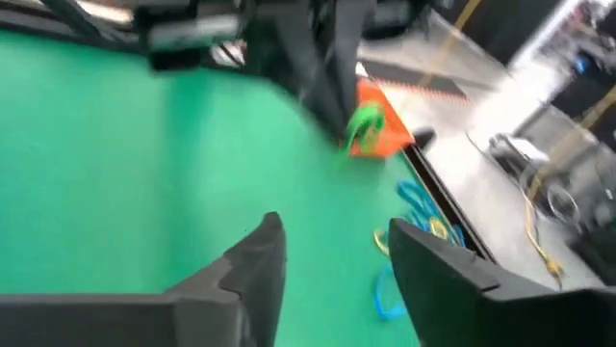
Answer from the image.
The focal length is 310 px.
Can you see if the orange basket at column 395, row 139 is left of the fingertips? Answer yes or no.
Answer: No.
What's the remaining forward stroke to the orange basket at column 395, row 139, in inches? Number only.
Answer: 14.7
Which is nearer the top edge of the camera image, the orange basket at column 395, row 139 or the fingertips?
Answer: The orange basket at column 395, row 139.
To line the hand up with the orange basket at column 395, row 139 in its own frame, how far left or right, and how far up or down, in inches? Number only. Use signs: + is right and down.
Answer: 4.5, 2.5
